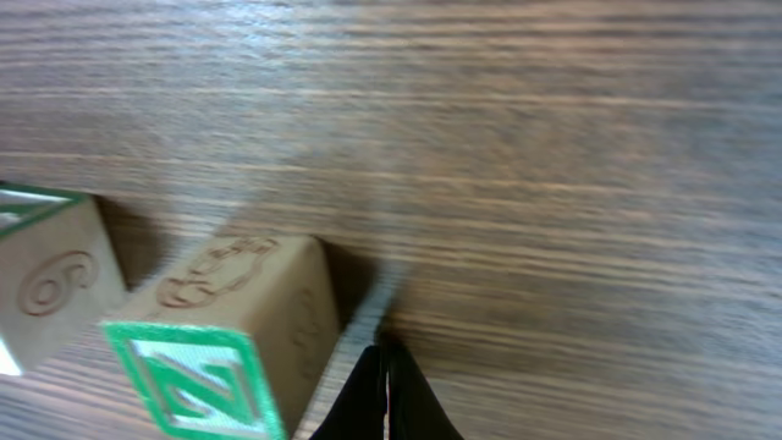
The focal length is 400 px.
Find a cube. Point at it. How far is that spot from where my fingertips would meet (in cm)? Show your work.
Where the fingertips would meet: at (386, 364), depth ~ 9.5 cm
Cube: at (224, 335), depth ~ 6.2 cm
Forward = object depth - fingertip depth = 6.2 - 9.5 = -3.3 cm
Right of the fingertips ~ -2.5 cm
Down from the fingertips ~ -1.7 cm
Total distance = sqrt(forward**2 + right**2 + down**2) = sqrt((-3.3)**2 + (-2.5)**2 + (-1.7)**2) = 4.5 cm
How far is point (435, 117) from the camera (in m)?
0.07
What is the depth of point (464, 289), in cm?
8.3
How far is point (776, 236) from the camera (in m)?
0.06
